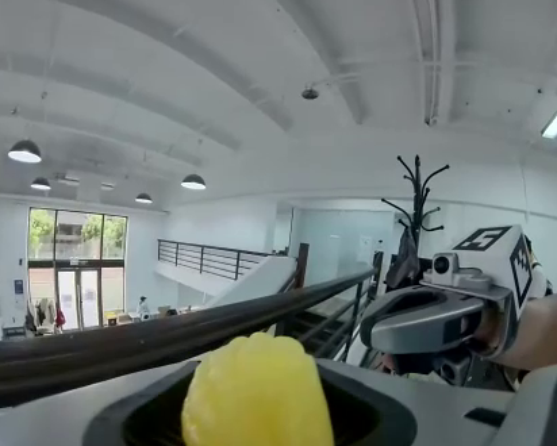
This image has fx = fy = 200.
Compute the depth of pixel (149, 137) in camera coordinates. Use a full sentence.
The distance from the camera to pixel (149, 137) comes out to 13.4 feet.
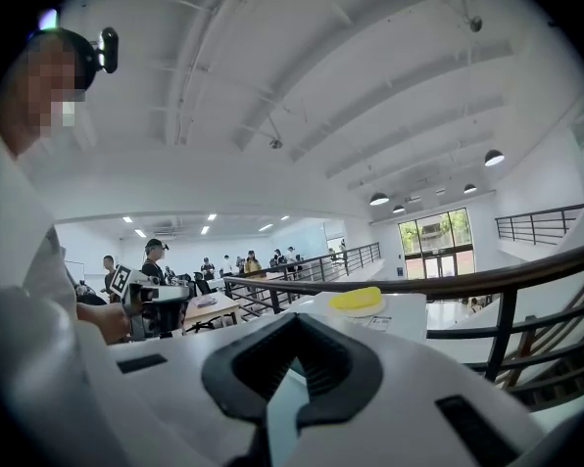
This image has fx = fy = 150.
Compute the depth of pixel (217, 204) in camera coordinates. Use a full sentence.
The distance from the camera to pixel (217, 204) comes out to 7.9 feet.
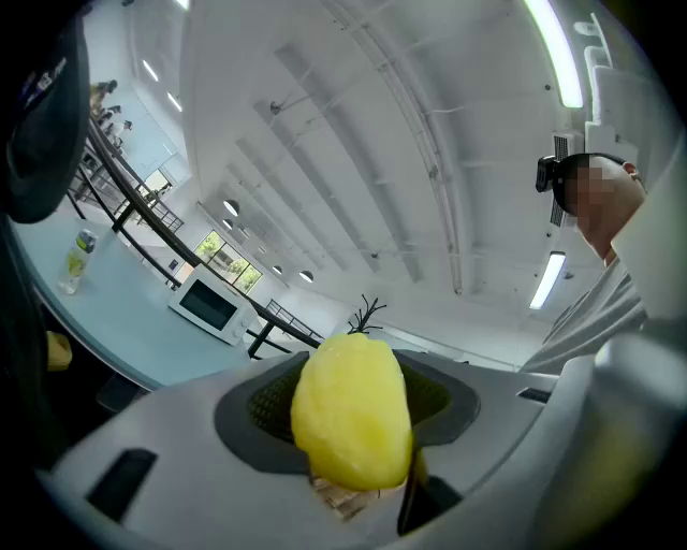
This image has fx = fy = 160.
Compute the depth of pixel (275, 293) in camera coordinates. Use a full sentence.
The distance from the camera to pixel (275, 293) comes out to 24.8 feet.
